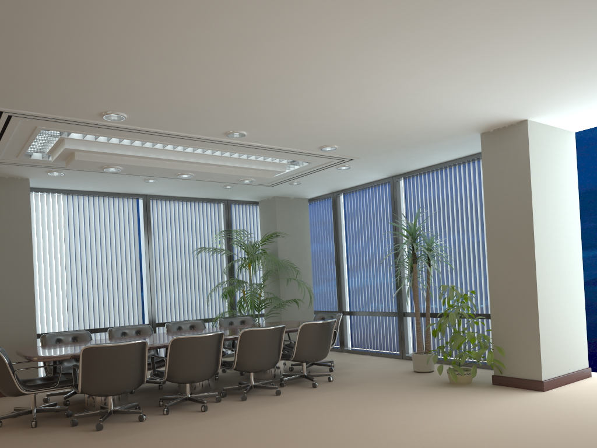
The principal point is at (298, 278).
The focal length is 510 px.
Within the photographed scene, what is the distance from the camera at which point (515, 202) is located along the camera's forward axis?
5.90 m

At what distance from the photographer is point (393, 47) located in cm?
379

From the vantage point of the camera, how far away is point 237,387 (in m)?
6.33

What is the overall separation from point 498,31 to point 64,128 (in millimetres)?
4128

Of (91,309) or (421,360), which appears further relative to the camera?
(91,309)

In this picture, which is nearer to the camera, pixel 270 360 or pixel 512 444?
pixel 512 444

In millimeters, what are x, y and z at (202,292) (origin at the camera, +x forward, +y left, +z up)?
(9710, 1822, -261)

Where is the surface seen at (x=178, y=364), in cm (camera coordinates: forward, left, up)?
(551, 128, -92)

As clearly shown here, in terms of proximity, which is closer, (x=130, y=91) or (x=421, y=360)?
(x=130, y=91)

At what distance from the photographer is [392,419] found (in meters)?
4.90

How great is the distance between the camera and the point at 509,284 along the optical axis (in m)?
6.00

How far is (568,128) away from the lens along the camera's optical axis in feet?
20.4

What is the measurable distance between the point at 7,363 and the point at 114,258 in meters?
3.77

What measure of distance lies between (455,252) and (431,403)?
305 cm

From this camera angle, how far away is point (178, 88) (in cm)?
435

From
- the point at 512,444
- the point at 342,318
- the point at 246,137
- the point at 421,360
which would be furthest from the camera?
the point at 342,318

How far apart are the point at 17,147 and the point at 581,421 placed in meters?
6.42

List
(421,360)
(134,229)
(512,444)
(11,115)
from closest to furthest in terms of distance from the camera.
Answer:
(512,444), (11,115), (421,360), (134,229)

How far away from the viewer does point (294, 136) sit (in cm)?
596

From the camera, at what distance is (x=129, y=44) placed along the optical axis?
139 inches

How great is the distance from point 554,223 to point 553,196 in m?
0.32

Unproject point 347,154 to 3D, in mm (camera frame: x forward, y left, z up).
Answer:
(6936, -657, 1670)

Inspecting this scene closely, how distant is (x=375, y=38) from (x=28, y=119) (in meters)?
3.35
